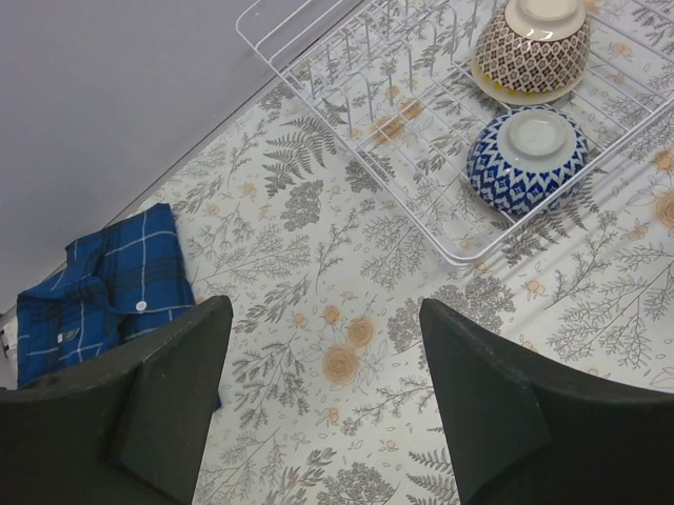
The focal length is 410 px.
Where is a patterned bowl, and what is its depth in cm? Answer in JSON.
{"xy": [530, 149], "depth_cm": 37.3}
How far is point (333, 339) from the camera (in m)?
0.454
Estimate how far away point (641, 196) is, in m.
0.405
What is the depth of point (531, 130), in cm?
38.3
